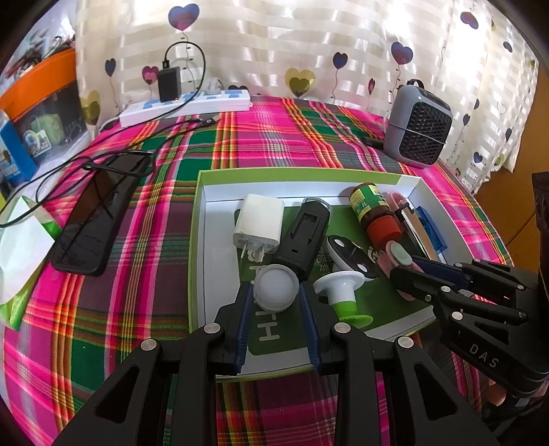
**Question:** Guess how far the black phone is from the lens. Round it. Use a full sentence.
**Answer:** The estimated depth of the black phone from the camera is 15 cm.

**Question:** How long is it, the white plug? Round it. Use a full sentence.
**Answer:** The overall length of the white plug works out to 5 cm.

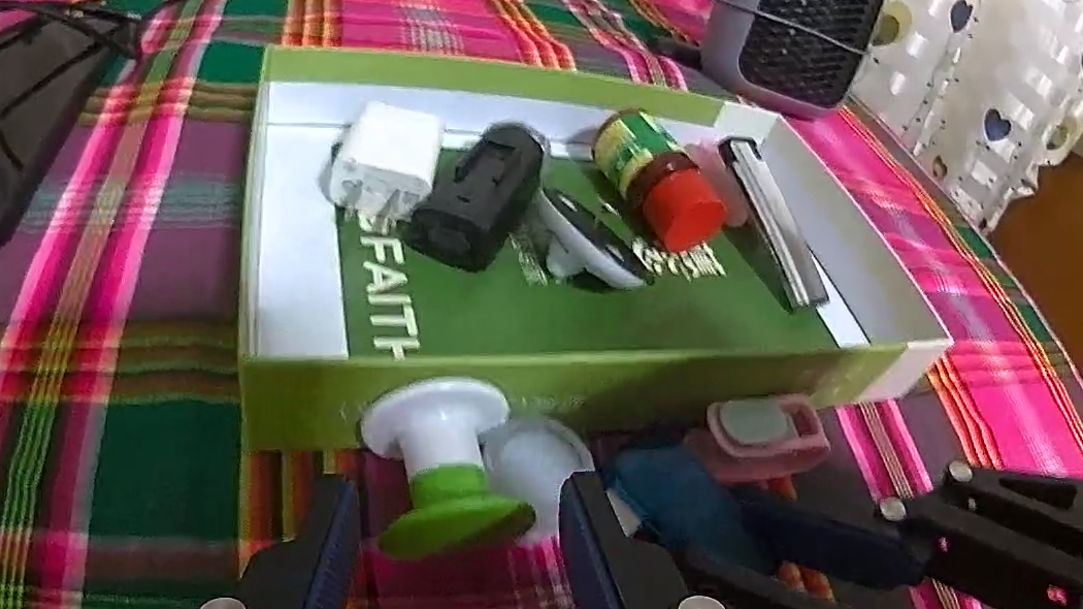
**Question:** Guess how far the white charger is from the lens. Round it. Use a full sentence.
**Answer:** The estimated depth of the white charger from the camera is 19 cm.

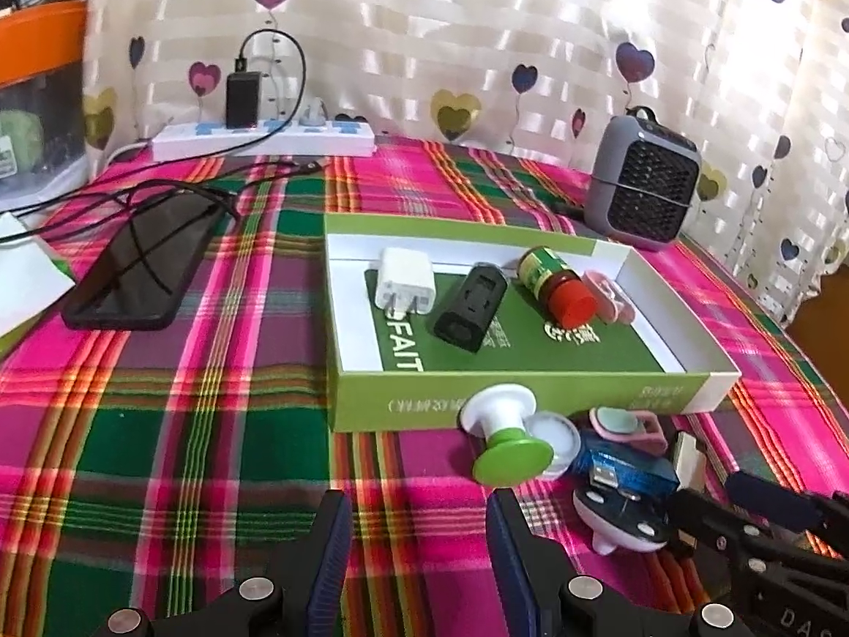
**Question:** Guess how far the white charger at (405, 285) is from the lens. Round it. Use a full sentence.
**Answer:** The estimated depth of the white charger at (405, 285) from the camera is 24 cm.

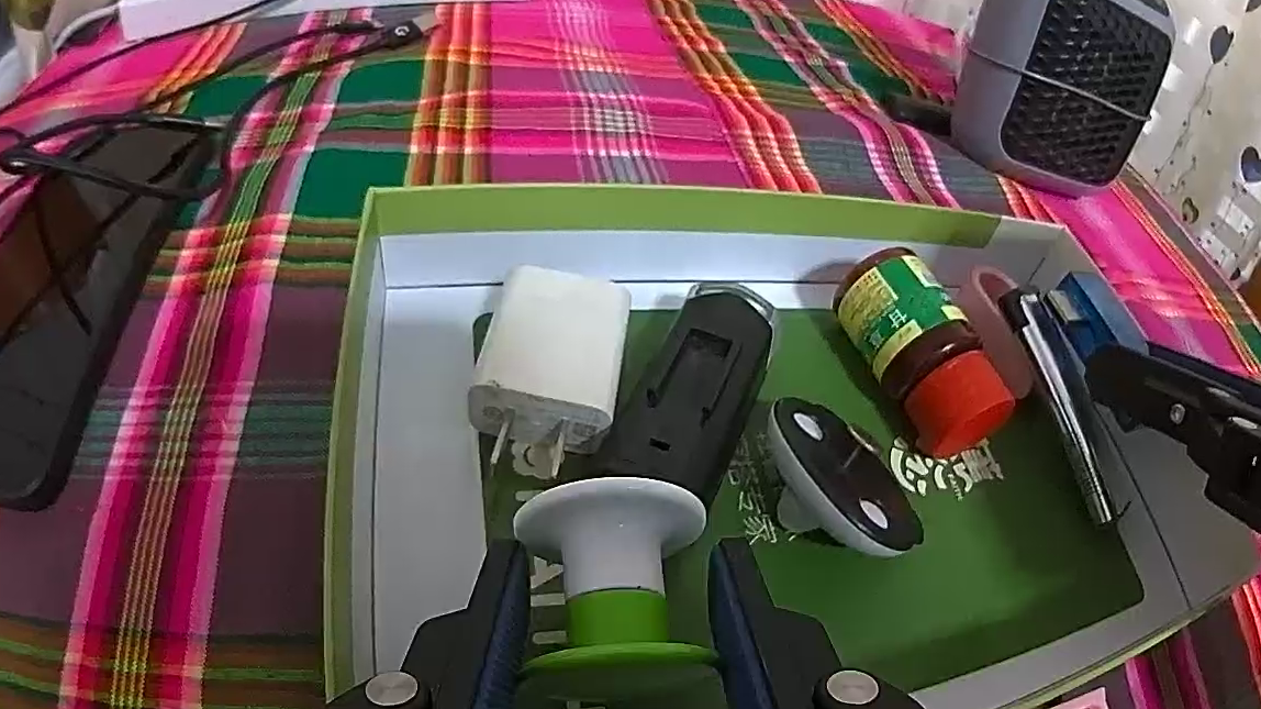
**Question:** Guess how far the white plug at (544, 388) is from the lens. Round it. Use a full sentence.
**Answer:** The estimated depth of the white plug at (544, 388) from the camera is 15 cm.

